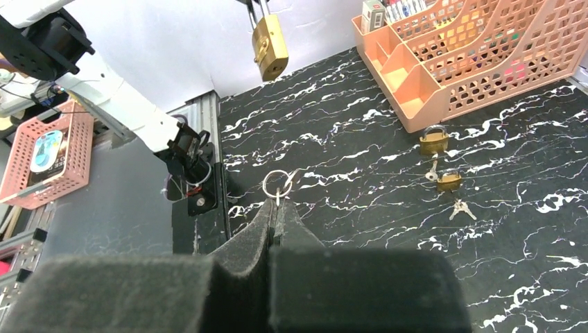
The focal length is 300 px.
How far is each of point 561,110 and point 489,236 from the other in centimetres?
28.3

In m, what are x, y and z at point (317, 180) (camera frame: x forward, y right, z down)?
(0.603, 0.047, 0.021)

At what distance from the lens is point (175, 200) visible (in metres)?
0.695

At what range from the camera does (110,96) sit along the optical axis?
48.9cm

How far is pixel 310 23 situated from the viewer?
78.9 cm

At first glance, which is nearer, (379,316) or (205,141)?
(379,316)

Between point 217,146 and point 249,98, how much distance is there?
0.167 meters

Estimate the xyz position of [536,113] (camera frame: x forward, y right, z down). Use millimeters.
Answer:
(538, 437, -101)

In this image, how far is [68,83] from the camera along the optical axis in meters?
0.454

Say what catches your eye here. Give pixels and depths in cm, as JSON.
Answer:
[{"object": "brass padlock", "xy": [270, 47], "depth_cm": 16.4}]

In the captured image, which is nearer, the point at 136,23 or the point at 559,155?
the point at 559,155

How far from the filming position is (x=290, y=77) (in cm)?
81.9

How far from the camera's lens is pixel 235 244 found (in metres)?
0.091

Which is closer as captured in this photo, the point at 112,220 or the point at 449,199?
the point at 449,199

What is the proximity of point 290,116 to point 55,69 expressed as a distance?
45.3cm

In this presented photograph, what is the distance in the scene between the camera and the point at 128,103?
511 mm

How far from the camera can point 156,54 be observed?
2.512 feet

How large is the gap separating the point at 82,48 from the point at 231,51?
16.03 inches
